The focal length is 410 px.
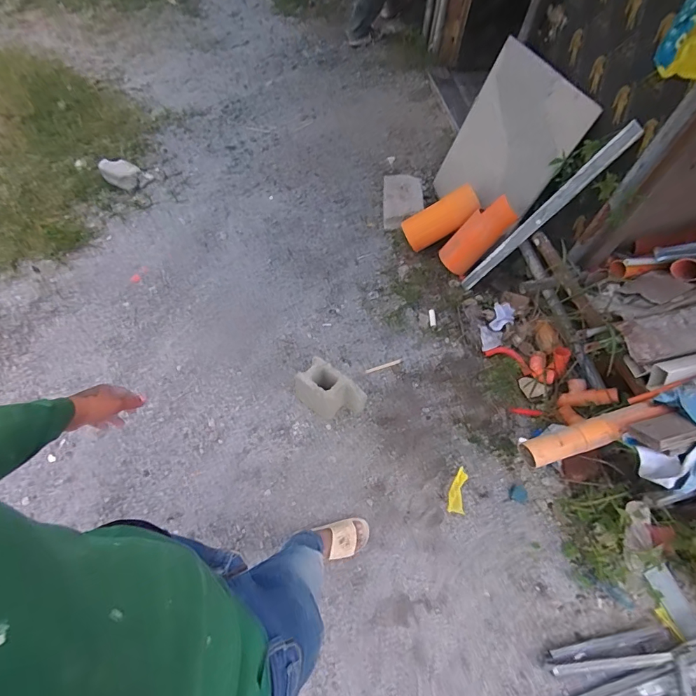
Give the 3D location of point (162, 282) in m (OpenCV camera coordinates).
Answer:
(-0.861, -0.304, 1.902)

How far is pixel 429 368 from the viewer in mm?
1747

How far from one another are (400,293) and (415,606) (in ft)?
4.12

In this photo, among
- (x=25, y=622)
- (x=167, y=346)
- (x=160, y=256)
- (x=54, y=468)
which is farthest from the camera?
(x=160, y=256)

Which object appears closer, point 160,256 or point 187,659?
point 187,659

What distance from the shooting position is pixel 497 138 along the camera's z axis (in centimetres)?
186.0

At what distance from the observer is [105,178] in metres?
2.18

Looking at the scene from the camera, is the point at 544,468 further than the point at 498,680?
Yes

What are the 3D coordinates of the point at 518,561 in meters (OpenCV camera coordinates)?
(0.587, 0.736, 1.408)

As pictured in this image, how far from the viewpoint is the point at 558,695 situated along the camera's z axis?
47.73 inches

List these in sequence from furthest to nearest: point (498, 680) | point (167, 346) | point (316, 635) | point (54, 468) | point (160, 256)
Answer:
point (160, 256)
point (167, 346)
point (54, 468)
point (498, 680)
point (316, 635)

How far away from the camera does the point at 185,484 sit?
4.853ft

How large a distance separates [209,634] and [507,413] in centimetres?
147.3

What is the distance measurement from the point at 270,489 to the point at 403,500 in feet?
1.59

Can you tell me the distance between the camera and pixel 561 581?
1387mm

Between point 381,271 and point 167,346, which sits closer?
point 167,346

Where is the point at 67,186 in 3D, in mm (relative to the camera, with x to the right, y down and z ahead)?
(-1509, -868, 2201)

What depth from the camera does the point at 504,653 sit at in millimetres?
1281

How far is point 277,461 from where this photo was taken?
5.043 ft

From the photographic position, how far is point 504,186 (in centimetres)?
179.7

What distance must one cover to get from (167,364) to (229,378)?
0.875ft

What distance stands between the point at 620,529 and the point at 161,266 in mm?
2137

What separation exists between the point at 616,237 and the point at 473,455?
0.99 metres
